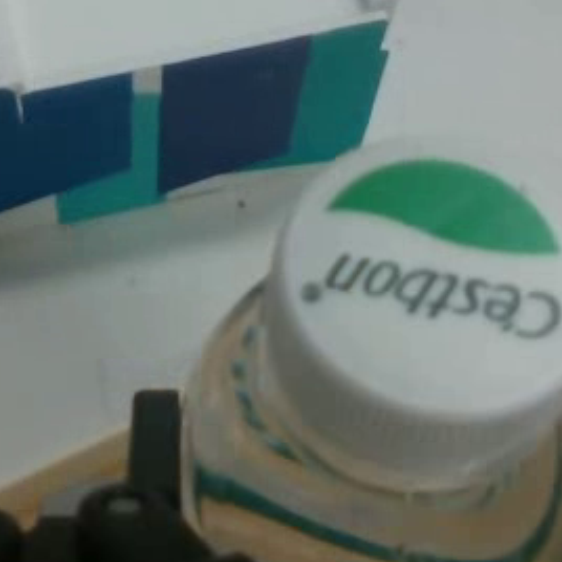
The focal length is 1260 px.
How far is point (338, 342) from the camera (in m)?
0.127
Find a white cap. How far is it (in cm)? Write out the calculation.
Position in the image: (435, 296)
Endpoints: (359, 471), (495, 157)
Apparent size = √((495 − 359)² + (471 − 157)²) = 342 px
Actual size ≈ 3.8 cm
Depth = focal length × actual size ÷ apparent size = 1260 × 3.8 ÷ 342 = 14.0 cm
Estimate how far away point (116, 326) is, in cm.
38.1
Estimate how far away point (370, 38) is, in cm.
34.6
